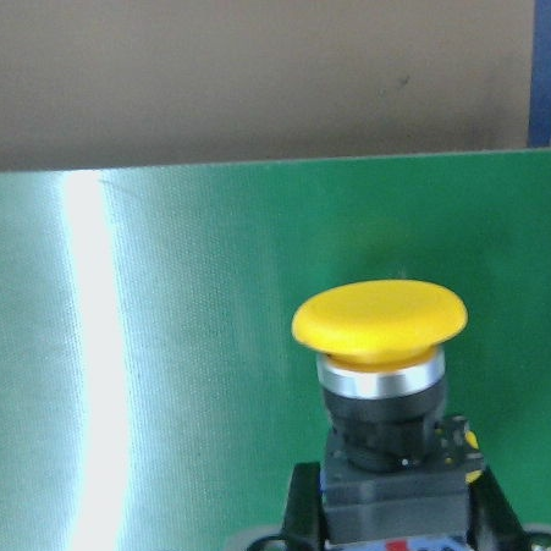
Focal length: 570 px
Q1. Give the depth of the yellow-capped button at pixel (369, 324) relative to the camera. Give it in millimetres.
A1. Roughly 132 millimetres

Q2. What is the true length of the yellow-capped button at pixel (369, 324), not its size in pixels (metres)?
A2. Roughly 0.042 metres

